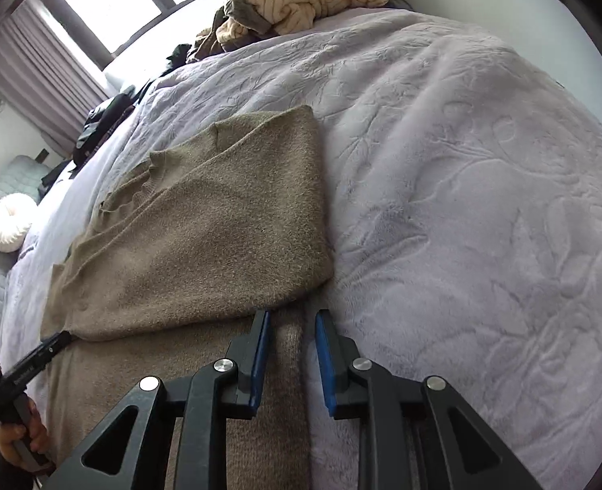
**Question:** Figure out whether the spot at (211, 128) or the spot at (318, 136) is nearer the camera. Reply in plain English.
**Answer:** It's the spot at (318, 136).

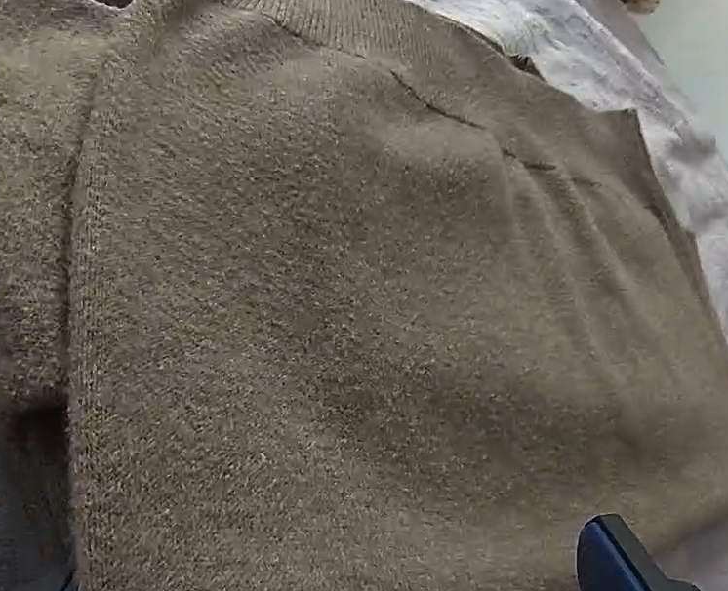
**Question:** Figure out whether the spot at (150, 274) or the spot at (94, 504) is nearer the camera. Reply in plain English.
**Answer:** It's the spot at (94, 504).

